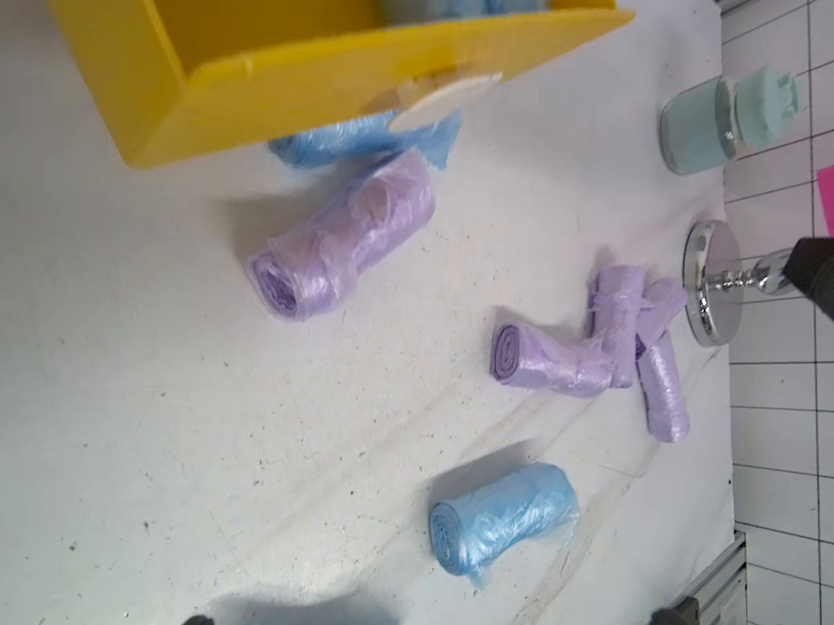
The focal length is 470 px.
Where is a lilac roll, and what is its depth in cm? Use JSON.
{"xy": [308, 265], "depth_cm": 20.2}
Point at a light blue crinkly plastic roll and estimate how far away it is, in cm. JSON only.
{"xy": [525, 504], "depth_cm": 29.9}
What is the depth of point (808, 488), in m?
0.61
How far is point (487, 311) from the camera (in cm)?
32.9
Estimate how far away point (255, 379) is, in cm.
22.1
